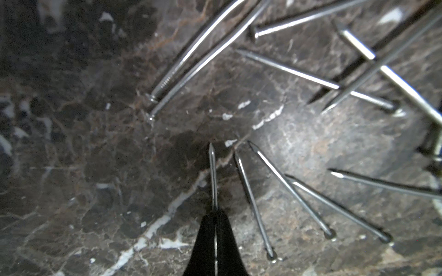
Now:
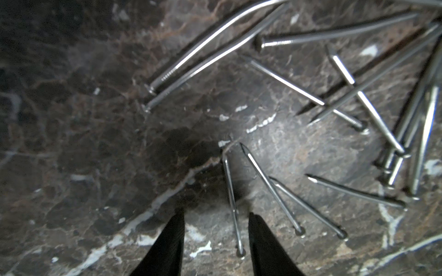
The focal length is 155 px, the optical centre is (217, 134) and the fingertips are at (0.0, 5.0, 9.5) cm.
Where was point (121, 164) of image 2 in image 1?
[136, 171]
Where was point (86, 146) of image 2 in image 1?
[105, 156]
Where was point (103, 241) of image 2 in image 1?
[130, 244]
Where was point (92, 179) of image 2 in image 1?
[114, 186]
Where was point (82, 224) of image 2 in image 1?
[110, 228]
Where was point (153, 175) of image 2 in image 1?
[166, 180]
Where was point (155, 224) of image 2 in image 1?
[173, 228]
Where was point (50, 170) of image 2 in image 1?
[80, 180]
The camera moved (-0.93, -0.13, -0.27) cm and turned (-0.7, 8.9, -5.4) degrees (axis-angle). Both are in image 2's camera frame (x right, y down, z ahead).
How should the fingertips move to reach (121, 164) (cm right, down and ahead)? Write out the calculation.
Same point in image 1: (136, 171)
Lens distortion: small
Corrected for the turn = (136, 171) rotated by (0.7, -8.9, 5.4) degrees = (99, 163)
Shift in x = 99 - 121 = -22 px
Pixels from centre = 99 - 217 = -118 px
Depth = (focal length * move right - pixels from centre * move ahead) / shift = (155 * (-0.93) - (-118) * (-0.27)) / (-22) = (-144.15 - 31.86) / (-22) = -176.01 / (-22) = 8.0 cm
Right of the camera = (x - centre x) * depth / focal length = (121 - 217) * 8.0 / 155 = -5.0 cm
Down from the camera = (y - centre y) * depth / focal length = (164 - 134) * 8.0 / 155 = 1.5 cm
Offset = (right, down, depth) - fingertips = (-5.0, 1.5, 8.0) - (0.0, 5.0, 9.5) = (-5.0, -3.5, -1.5) cm
If I closed now, would that point be between the fingertips? no
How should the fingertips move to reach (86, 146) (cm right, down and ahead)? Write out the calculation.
Same point in image 1: (105, 156)
Lens distortion: small
Corrected for the turn = (105, 156) rotated by (0.7, -8.9, 5.4) degrees = (62, 144)
Shift in x = 62 - 86 = -24 px
Pixels from centre = 62 - 217 = -155 px
Depth = (focal length * move right - pixels from centre * move ahead) / shift = (155 * (-0.93) - (-155) * (-0.27)) / (-24) = (-144.15 - 41.85) / (-24) = -186 / (-24) = 7.8 cm
Right of the camera = (x - centre x) * depth / focal length = (86 - 217) * 7.8 / 155 = -6.6 cm
Down from the camera = (y - centre y) * depth / focal length = (146 - 134) * 7.8 / 155 = 0.6 cm
Offset = (right, down, depth) - fingertips = (-6.6, 0.6, 7.8) - (0.0, 5.0, 9.5) = (-6.6, -4.4, -1.7) cm
If I closed now, would that point be between the fingertips? no
